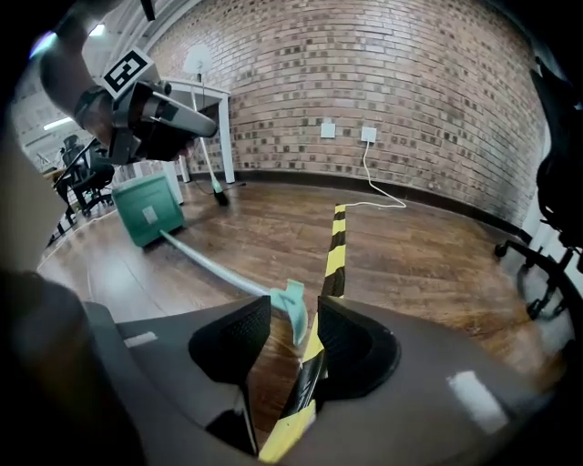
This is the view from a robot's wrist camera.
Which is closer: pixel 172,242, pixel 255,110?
pixel 172,242

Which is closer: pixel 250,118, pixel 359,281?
pixel 359,281

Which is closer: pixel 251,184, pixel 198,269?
pixel 198,269

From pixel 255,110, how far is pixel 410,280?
roughly 123.4 cm

